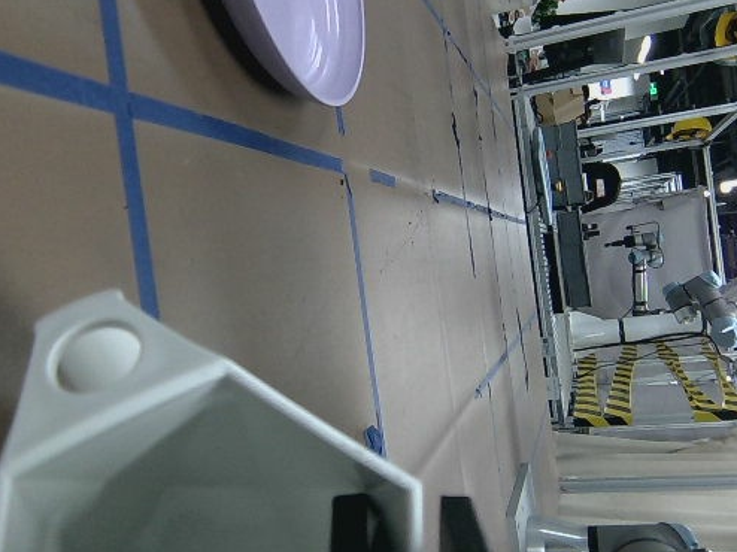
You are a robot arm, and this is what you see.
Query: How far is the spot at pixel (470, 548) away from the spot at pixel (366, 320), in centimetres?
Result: 34.5 centimetres or so.
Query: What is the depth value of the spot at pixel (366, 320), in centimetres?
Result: I'd say 47.4 centimetres.
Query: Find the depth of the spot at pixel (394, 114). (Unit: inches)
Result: The camera is 24.6 inches from the spot at pixel (394, 114).
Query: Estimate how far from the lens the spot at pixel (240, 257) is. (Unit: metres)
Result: About 0.314 metres from the camera.
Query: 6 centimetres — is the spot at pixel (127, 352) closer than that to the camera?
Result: No.
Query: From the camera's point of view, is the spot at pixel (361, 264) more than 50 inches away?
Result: No.
